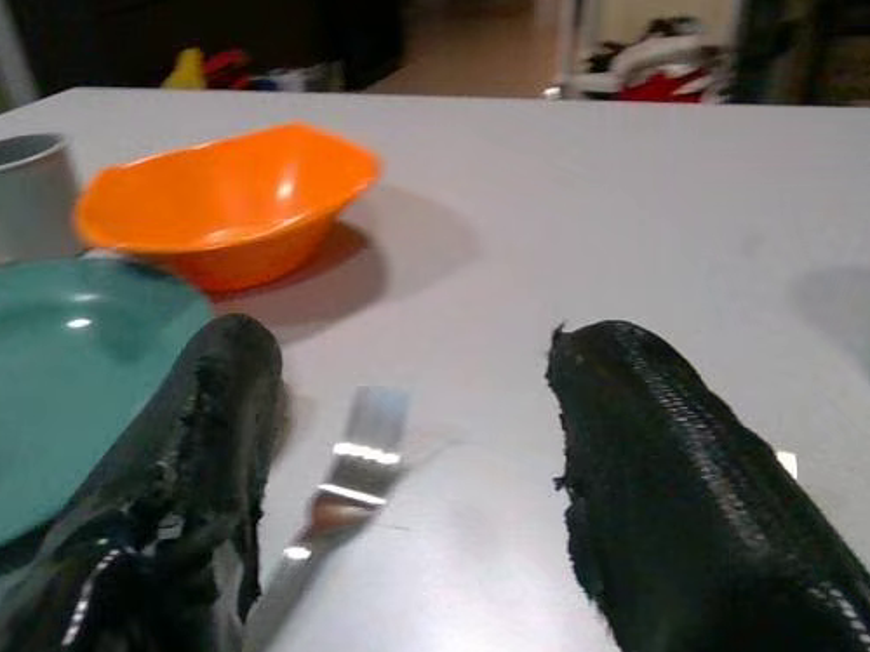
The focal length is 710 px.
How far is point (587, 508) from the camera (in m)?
0.084
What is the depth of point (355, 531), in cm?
25.8
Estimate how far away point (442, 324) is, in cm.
36.5
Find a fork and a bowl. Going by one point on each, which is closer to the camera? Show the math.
Fork: pixel (364, 468), depth ≈ 28.3 cm
Bowl: pixel (234, 211), depth ≈ 48.6 cm
Compare the depths: 28.3 < 48.6
Closer to the camera: fork
